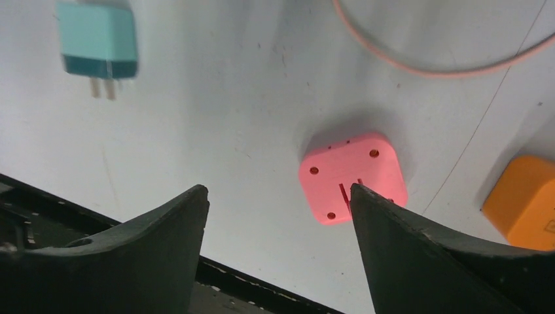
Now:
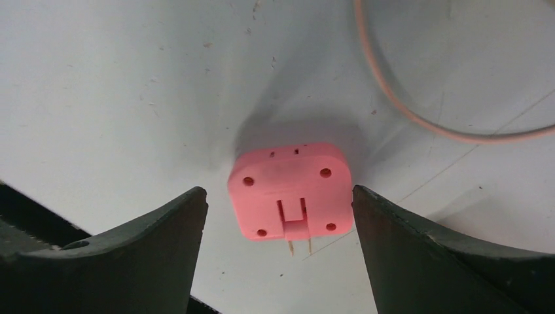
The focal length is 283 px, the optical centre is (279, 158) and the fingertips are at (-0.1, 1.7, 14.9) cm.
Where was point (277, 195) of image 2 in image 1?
[338, 180]
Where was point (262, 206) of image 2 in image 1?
[327, 191]
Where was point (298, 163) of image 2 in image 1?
[350, 149]
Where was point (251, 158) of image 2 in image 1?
[314, 153]
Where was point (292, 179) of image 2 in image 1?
[348, 164]
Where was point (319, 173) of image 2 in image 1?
[369, 154]
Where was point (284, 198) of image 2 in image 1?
[344, 181]
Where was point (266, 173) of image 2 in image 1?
[327, 162]
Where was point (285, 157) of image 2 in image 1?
[339, 147]
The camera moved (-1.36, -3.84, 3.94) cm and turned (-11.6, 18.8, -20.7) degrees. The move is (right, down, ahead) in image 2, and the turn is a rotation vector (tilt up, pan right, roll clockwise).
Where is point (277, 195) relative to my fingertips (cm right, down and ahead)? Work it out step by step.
In image 1: (338, 180)
Lens distortion: small
With the camera's turn undone = (338, 180) rotated by (11.6, -18.8, 20.7) degrees = (245, 126)
Shift in y = 126 - 195 = -69 px
Pixels from centre = 126 - 158 = -32 px
Depth = (focal length * move down - pixels from centre * move ahead) / shift = (283 * (-3.84) - (-32) * 3.94) / (-69) = (-1086.72 - (-126.08)) / (-69) = -960.64 / (-69) = 13.9 cm
Right of the camera = (x - centre x) * depth / focal length = (277 - 279) * 13.9 / 283 = -0.1 cm
Down from the camera = (y - centre y) * depth / focal length = (195 - 158) * 13.9 / 283 = 1.8 cm
From the fingertips = (right, down, depth) - fingertips = (-0.1, 1.8, 13.9) - (-0.1, 1.7, 14.9) = (0.0, 0.1, -1.0) cm
If I closed now, would that point be between the fingertips? yes
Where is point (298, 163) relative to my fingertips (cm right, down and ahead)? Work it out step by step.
In image 1: (350, 149)
Lens distortion: small
With the camera's turn undone = (350, 149) rotated by (11.6, -18.8, 20.7) degrees = (267, 101)
Shift in y = 101 - 163 = -62 px
Pixels from centre = 101 - 158 = -57 px
Depth = (focal length * move down - pixels from centre * move ahead) / shift = (283 * (-3.84) - (-57) * 3.94) / (-62) = (-1086.72 - (-224.58)) / (-62) = -862.14 / (-62) = 13.9 cm
Right of the camera = (x - centre x) * depth / focal length = (298 - 279) * 13.9 / 283 = 0.9 cm
Down from the camera = (y - centre y) * depth / focal length = (163 - 158) * 13.9 / 283 = 0.2 cm
From the fingertips = (right, down, depth) - fingertips = (0.9, 0.2, 13.9) - (-0.1, 1.7, 14.9) = (1.0, -1.5, -1.0) cm
If I closed now, would that point be between the fingertips? maybe
